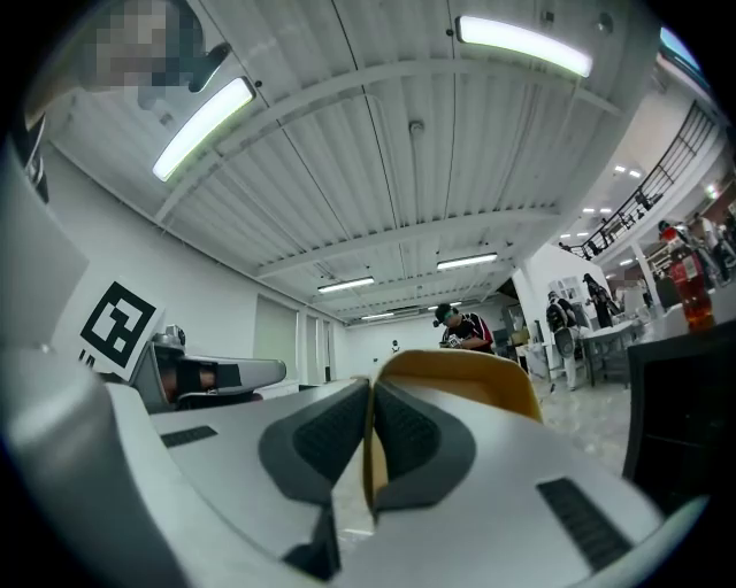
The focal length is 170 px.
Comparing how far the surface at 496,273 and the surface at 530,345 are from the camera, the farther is the surface at 496,273.
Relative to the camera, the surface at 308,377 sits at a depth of 4.31 meters.
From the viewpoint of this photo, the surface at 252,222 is 1.94 meters away.
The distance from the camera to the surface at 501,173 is 1.54 meters.
